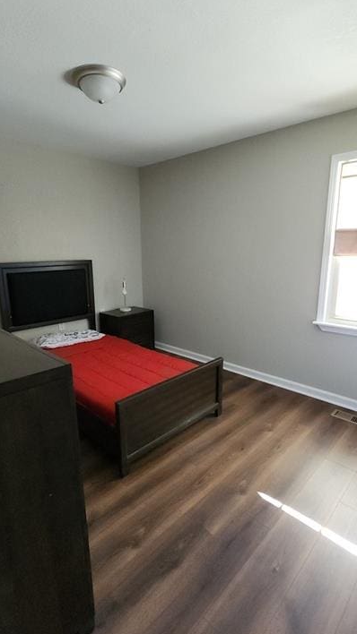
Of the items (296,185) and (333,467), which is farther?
(296,185)

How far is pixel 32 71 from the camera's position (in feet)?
5.84

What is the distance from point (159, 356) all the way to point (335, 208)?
204 cm

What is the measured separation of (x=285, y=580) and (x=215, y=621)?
0.37 m

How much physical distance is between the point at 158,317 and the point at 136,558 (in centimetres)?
312

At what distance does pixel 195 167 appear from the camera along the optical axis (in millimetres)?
3515

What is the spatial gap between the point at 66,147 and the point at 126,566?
3.61 m

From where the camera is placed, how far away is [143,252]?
439cm

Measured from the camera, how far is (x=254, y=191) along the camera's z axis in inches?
120

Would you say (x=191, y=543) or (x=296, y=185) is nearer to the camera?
(x=191, y=543)

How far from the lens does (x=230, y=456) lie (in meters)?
2.18

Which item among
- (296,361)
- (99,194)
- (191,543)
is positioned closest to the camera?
(191,543)

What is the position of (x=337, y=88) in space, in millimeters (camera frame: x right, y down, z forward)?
(1081, -1558, 2056)

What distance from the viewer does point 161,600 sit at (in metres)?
1.32

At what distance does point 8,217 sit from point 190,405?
2.57 metres

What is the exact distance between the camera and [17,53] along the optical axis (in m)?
1.61

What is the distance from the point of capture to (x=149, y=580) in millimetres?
1395

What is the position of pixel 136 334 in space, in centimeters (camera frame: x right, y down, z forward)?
(-54, 22, 397)

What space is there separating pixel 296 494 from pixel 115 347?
2.07 metres

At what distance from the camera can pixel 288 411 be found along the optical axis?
8.95ft

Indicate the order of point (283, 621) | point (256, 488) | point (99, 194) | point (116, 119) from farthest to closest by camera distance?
point (99, 194) > point (116, 119) > point (256, 488) > point (283, 621)

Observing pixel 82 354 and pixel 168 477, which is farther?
pixel 82 354

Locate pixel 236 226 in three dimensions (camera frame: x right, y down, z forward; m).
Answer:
(0.62, -0.97, 3.26)
